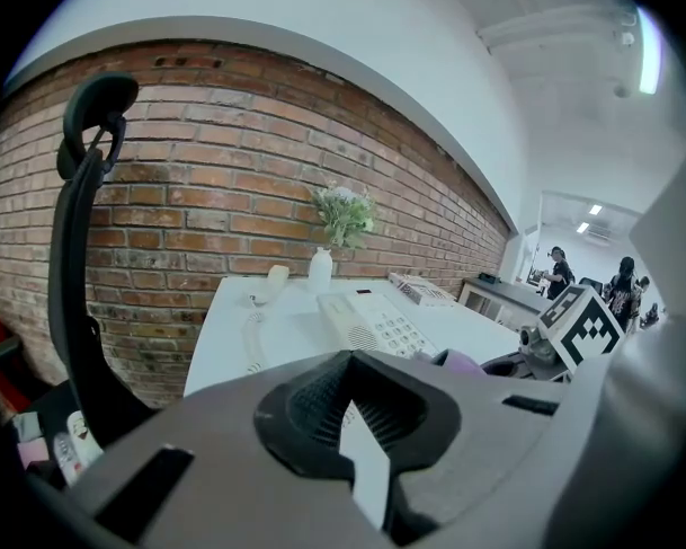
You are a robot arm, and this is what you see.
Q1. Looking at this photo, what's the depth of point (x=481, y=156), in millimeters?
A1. About 627 millimeters.

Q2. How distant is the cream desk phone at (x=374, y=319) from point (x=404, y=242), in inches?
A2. About 22.2 inches, straight-line.

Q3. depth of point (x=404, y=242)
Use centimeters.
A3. Point (x=404, y=242) sits about 75.1 centimeters away.

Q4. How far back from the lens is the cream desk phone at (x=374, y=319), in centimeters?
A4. Looks like 28.8 centimeters.

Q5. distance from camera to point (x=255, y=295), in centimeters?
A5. Looks like 31.1 centimeters.

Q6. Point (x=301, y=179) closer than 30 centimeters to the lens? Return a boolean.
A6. False

